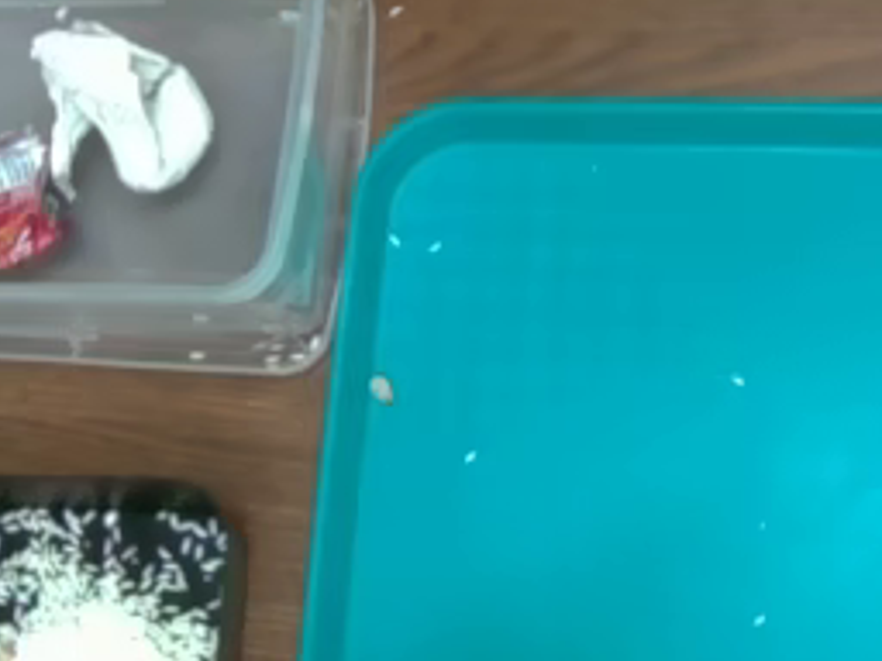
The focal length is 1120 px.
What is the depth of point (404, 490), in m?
0.445
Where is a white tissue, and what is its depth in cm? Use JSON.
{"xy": [118, 91], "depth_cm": 45.3}
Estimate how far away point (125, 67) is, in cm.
45.1
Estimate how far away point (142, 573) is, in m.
0.452
